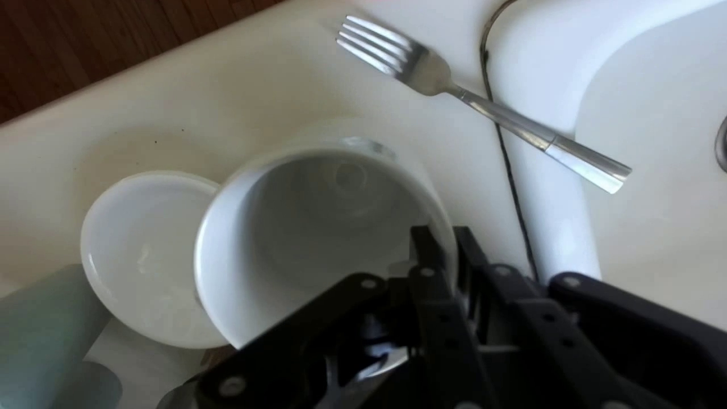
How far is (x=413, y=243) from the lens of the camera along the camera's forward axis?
158 millimetres

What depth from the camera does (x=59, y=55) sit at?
1.119 metres

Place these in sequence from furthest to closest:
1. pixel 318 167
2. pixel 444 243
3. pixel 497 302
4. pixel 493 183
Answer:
pixel 493 183
pixel 318 167
pixel 444 243
pixel 497 302

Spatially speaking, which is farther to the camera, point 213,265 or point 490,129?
point 490,129

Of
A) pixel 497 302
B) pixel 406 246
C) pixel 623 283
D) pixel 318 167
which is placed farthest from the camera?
pixel 623 283

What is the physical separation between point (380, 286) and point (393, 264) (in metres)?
0.110

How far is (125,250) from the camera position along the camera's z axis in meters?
0.296

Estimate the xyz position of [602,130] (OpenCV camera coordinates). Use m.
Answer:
(0.259, -0.085, 0.458)

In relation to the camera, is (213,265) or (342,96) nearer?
(213,265)

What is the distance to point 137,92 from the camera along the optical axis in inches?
11.04

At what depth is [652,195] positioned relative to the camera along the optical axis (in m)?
0.497

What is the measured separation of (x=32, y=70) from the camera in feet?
3.719

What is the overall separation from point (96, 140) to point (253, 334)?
214 millimetres

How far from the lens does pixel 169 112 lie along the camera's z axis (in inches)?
11.22

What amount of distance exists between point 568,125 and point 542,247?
89mm

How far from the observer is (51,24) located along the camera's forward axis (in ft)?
3.533

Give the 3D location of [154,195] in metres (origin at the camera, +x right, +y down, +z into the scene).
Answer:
(-0.141, -0.008, 0.278)

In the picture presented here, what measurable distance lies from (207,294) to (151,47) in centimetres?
118.3

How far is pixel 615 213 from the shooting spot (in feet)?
1.647

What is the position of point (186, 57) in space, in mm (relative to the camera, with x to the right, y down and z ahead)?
(-117, -98, 270)

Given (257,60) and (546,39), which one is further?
(257,60)

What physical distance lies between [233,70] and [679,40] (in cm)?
44.1

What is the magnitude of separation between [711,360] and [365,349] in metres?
0.082
